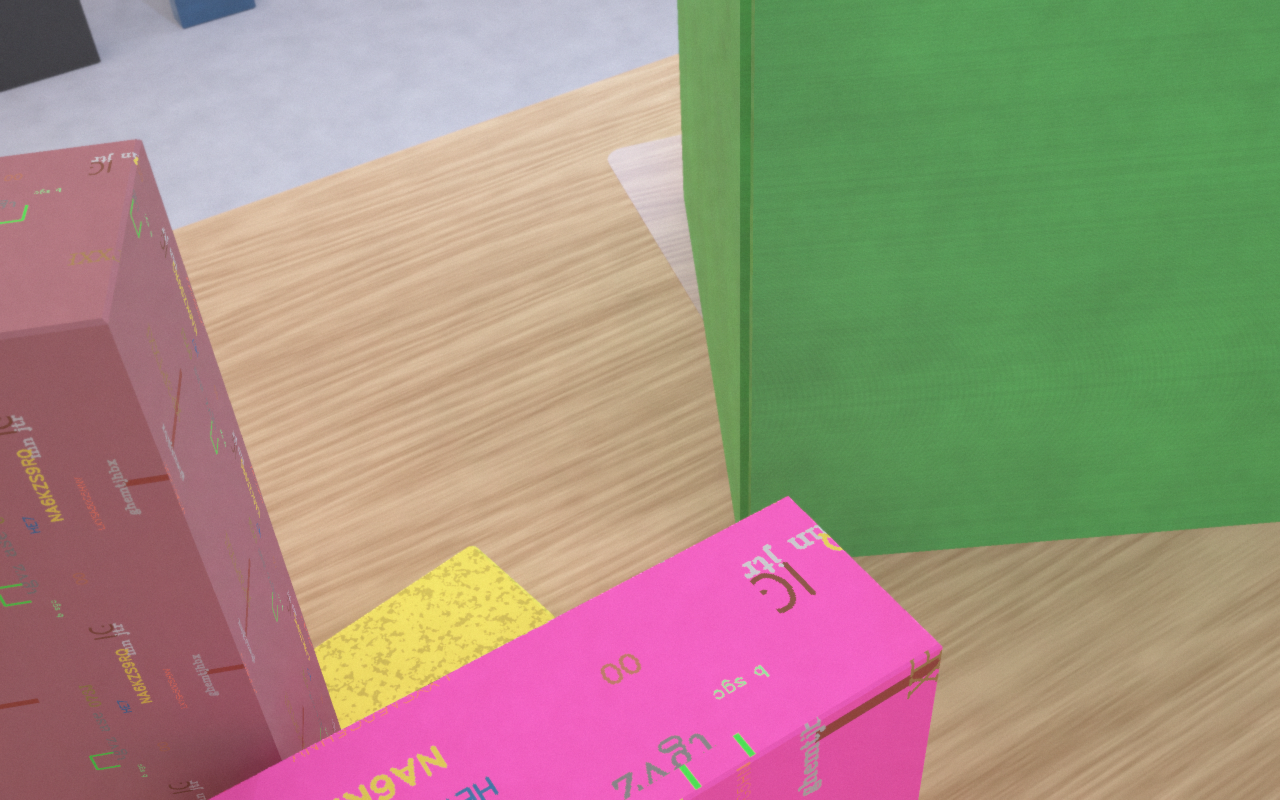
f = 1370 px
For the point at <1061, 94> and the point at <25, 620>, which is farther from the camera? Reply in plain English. As for the point at <1061, 94> and the point at <25, 620>, the farther away is the point at <1061, 94>.
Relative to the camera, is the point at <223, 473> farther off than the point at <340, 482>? no
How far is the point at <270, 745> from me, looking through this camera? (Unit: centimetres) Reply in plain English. The distance between the camera and the point at <270, 745> comes out to 29.6 cm.
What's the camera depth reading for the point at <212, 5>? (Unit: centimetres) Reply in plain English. The point at <212, 5> lies at roughly 236.3 cm from the camera.
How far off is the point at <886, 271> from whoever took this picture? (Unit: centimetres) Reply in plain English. The distance between the lens and the point at <886, 271> is 47.7 cm.
